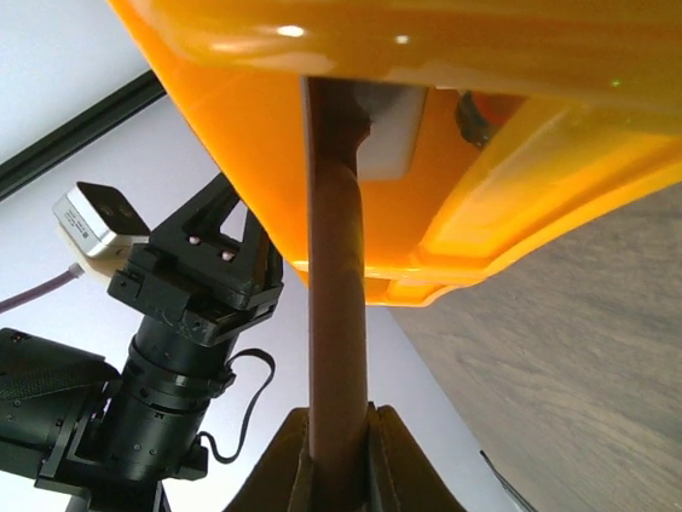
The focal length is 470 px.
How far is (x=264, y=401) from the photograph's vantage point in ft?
2.242

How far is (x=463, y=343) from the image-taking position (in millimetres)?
384

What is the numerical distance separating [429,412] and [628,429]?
55.1 cm

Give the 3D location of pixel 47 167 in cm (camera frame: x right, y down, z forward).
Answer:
(-38.3, -11.5, 60.6)

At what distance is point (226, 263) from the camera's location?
25.4 cm

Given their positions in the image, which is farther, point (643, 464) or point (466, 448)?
point (466, 448)

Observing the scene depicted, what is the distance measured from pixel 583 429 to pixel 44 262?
2.133 ft

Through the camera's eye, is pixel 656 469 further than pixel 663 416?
Yes

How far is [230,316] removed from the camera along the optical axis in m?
0.251

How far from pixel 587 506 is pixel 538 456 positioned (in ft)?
0.162

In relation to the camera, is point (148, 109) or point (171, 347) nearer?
point (171, 347)

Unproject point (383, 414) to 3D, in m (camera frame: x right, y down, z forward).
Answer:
(0.008, 0.028, 0.084)

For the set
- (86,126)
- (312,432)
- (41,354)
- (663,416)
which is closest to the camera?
(312,432)

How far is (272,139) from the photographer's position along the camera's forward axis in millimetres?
159

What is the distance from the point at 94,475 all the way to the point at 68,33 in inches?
15.36

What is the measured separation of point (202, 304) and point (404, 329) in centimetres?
41.8

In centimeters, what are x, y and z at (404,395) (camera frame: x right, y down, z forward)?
(9.8, 21.4, 72.4)

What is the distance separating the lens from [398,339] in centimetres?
71.4

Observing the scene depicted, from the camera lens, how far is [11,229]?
612mm

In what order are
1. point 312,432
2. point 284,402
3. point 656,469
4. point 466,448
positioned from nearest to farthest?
point 312,432
point 656,469
point 284,402
point 466,448

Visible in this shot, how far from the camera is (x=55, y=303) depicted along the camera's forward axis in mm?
628

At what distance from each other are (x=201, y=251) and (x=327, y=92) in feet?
0.593

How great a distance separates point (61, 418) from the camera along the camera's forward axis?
0.844ft
